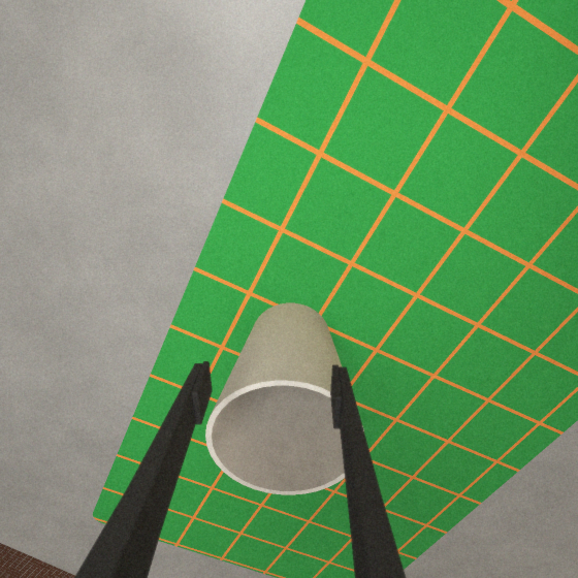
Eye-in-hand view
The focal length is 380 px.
**Question:** How much distance separates the camera from the cup at (280, 419)? Use cm.
**Answer:** The camera depth at the cup at (280, 419) is 24.5cm.

**Question:** Point (495, 378) — depth? Use cm.
**Answer:** Point (495, 378) lies at roughly 28.6cm from the camera.

**Question:** What's the distance to point (386, 404) from the camera position? Use cm.
**Answer:** The z-distance from the camera to point (386, 404) is 30.1cm.

**Question:** Give the depth of point (422, 223) relative to the camera. Use cm.
**Answer:** Relative to the camera, point (422, 223) sits at a depth of 23.5cm.

**Question:** Looking from the camera, how much further away is point (249, 204) than point (223, 403)? Use cm.
**Answer:** Relative to point (223, 403), point (249, 204) is further back by 5.4cm.

**Question:** Point (202, 65) and point (538, 556): which of them is farther from the lens?
**Answer:** Ranking point (202, 65) and point (538, 556) by depth, the farther comes out as point (538, 556).

